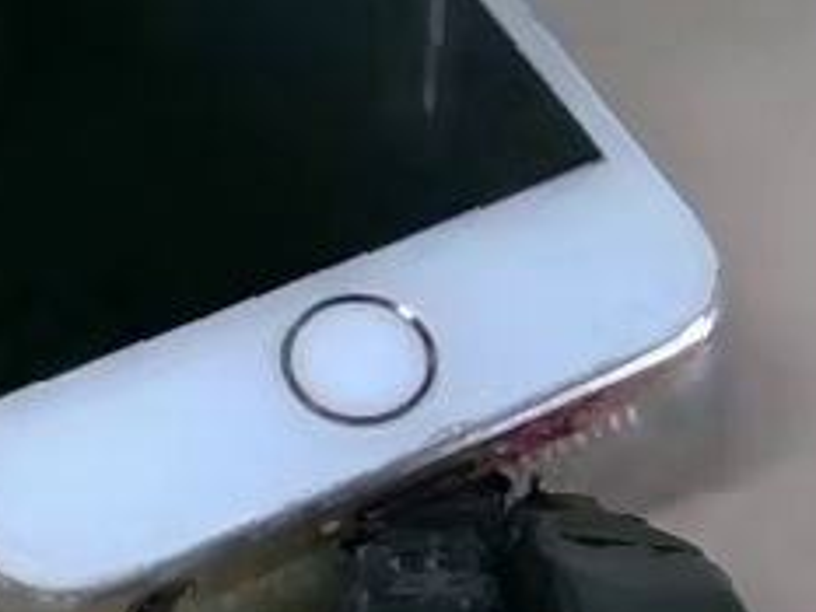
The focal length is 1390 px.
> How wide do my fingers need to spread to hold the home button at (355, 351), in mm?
That'd be about 10 mm.
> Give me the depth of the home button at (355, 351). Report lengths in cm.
Around 9.6 cm.
